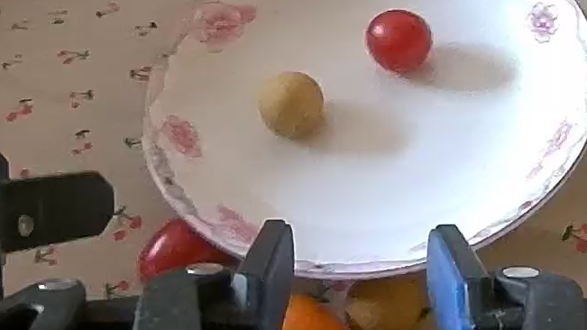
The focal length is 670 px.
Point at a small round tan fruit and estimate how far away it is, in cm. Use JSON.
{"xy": [293, 105], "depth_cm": 27.1}
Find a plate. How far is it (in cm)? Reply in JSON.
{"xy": [473, 138], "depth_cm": 26.8}
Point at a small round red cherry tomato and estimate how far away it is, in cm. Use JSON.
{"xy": [172, 247], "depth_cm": 23.3}
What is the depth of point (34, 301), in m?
0.083
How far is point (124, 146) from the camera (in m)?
0.298
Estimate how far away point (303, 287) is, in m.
0.243
